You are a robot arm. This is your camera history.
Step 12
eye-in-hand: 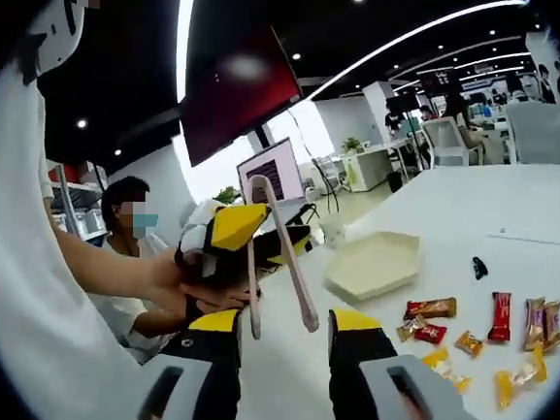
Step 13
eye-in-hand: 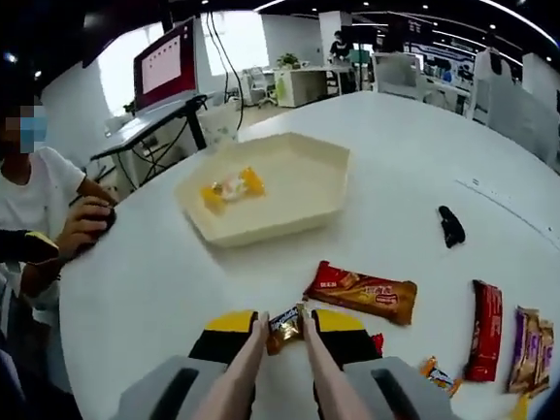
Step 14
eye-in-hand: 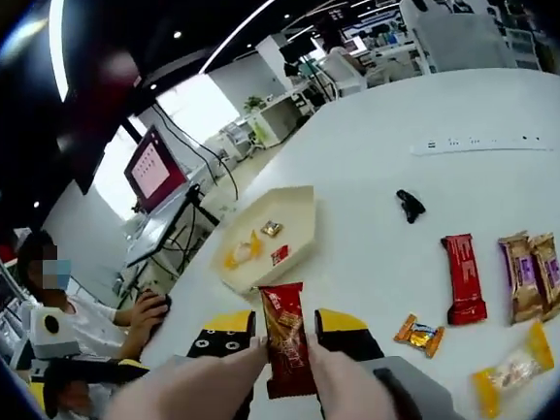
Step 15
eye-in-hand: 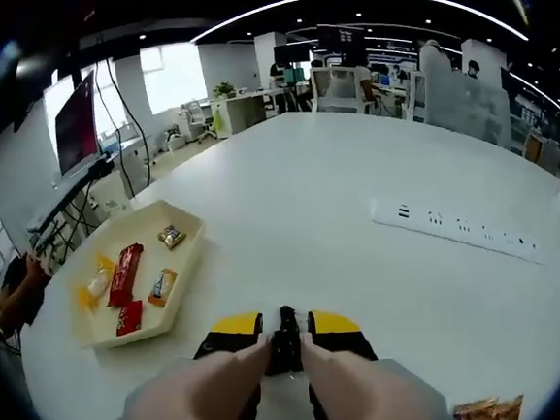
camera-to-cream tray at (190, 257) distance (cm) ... 16.7
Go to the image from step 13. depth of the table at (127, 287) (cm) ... 17.0
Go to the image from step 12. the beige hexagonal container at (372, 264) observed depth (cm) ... 39.7
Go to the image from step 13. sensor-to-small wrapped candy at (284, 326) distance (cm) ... 12.0
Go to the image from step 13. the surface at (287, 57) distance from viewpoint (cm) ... 319.9
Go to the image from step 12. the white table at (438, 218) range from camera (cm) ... 43.3
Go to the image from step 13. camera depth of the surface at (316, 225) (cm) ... 18.1
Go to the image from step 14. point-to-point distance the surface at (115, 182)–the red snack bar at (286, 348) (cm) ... 454.2
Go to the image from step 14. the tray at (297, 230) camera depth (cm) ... 31.3
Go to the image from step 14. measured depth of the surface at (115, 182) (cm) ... 311.7
